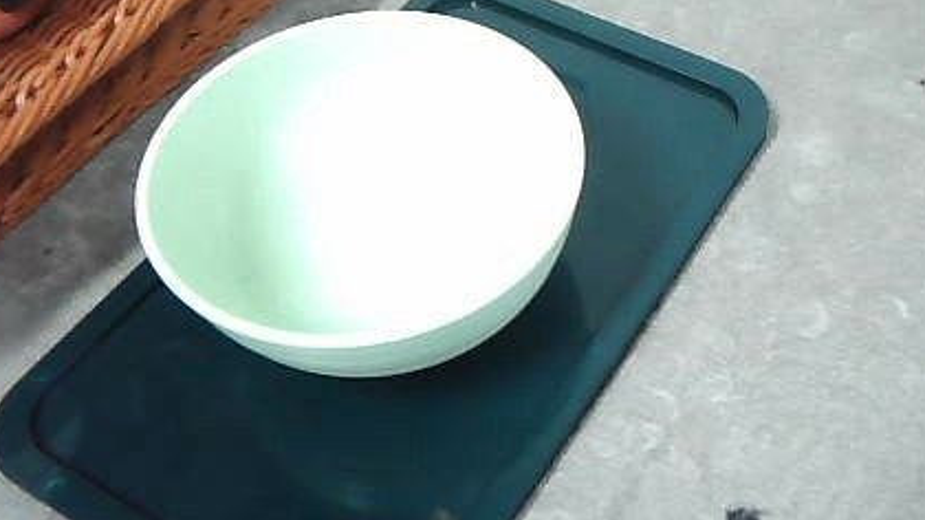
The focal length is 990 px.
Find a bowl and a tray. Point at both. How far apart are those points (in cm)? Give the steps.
Bowl: pixel (355, 199), depth: about 35.0 cm
Tray: pixel (247, 477), depth: about 30.9 cm
Offset in the image plane: about 9.4 cm
Depth offset = 35.0 - 30.9 = 4.1 cm
Straight-line distance = sqrt(offset in the image plane^2 + depth offset^2) = sqrt(9.4^2 + 4.1^2) = 10.3 cm
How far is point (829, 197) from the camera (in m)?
0.371
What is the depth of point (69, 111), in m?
0.351
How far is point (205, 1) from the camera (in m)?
0.385
